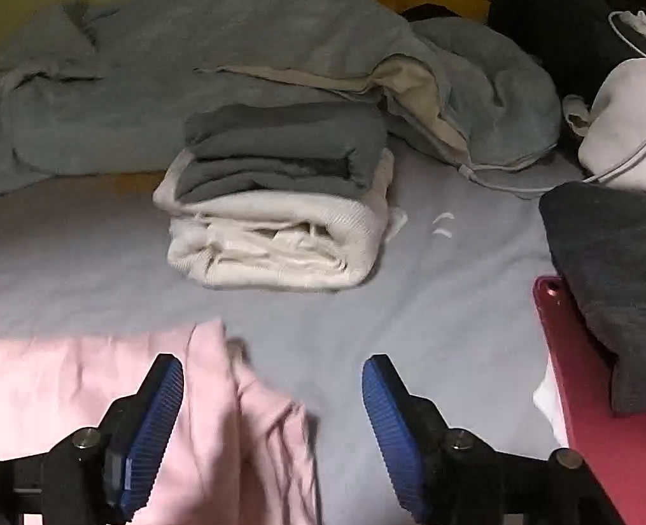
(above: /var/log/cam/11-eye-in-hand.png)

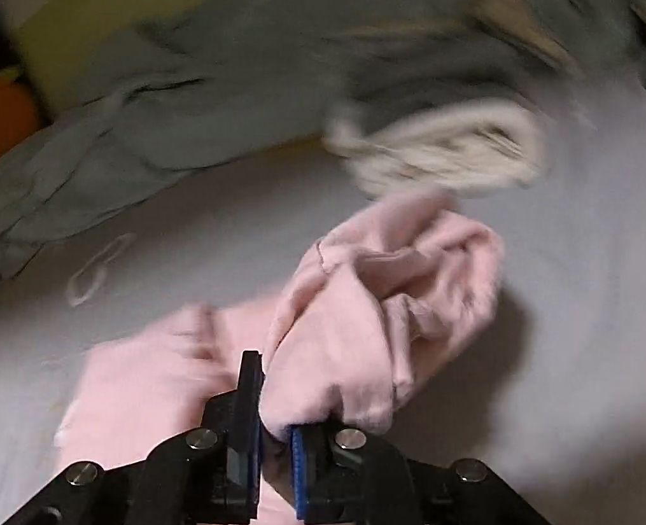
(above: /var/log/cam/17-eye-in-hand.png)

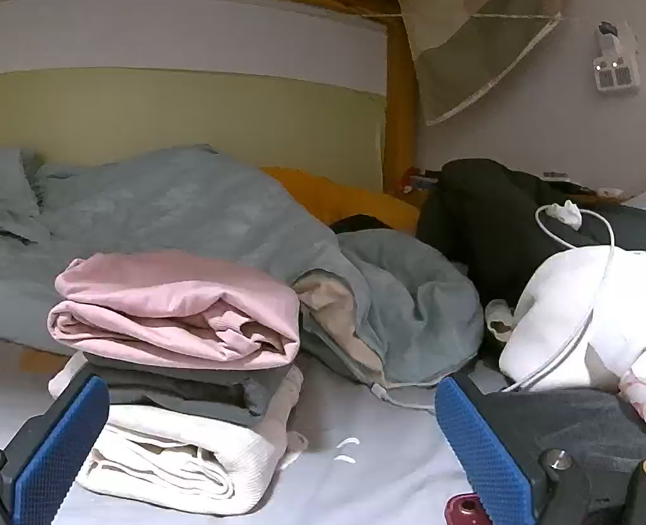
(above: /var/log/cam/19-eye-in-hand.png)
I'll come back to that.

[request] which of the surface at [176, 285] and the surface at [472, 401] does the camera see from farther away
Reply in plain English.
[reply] The surface at [176, 285] is further away.
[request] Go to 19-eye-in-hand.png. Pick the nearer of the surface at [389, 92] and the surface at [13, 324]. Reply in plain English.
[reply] The surface at [13, 324] is the nearer one.
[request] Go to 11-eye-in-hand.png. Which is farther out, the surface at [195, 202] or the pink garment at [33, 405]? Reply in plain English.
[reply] The surface at [195, 202] is more distant.
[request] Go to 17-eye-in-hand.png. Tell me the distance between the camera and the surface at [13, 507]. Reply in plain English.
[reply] It's 0.192 m away.
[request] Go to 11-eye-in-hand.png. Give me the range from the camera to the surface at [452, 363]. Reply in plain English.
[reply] Estimated at 0.198 m.
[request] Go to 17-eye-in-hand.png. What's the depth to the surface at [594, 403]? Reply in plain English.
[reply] Close to 0.136 m.
